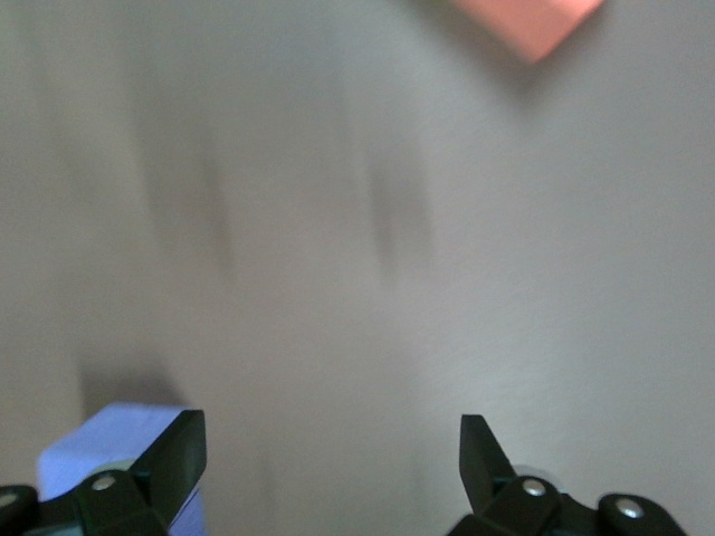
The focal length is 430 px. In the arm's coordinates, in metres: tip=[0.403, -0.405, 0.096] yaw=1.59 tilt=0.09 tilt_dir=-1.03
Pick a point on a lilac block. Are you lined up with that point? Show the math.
Lilac block: pixel (120, 432)
Spot straight below the gripper: (357, 351)
Error right in the image ≈ -0.139 m
Error up in the image ≈ -0.040 m
Image right, in the arm's axes = (cos(yaw), sin(yaw)) = (cos(1.59), sin(1.59)) = (-0.019, 1.000)
Image up, in the arm's axes = (-sin(yaw), cos(yaw)) = (-1.000, -0.019)
Move = error right × image right + error up × image up = -0.139 × (-0.019, 1.000) + (-0.040) × (-1.000, -0.019) = (0.043, -0.138) m
New position = tip + move = (0.403, -0.405) + (0.043, -0.138) = (0.446, -0.543) m
Length of the move = √(0.043² + (-0.138)²) = 0.145 m
Lined up (within 0.02 m)? 0.145 ≥ 0.02, so no
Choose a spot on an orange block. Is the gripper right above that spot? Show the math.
Orange block: pixel (532, 27)
Spot straight below the gripper: (357, 351)
Error right in the image ≈ 0.095 m
Error up in the image ≈ 0.178 m
Image right, in the arm's axes = (cos(yaw), sin(yaw)) = (cos(1.59), sin(1.59)) = (-0.019, 1.000)
Image up, in the arm's axes = (-sin(yaw), cos(yaw)) = (-1.000, -0.019)
Move = error right × image right + error up × image up = 0.095 × (-0.019, 1.000) + 0.178 × (-1.000, -0.019) = (-0.180, 0.092) m
New position = tip + move = (0.403, -0.405) + (-0.180, 0.092) = (0.223, -0.313) m
Length of the move = √((-0.180)² + 0.092²) = 0.202 m
Lined up (within 0.02 m)? 0.202 ≥ 0.02, so no
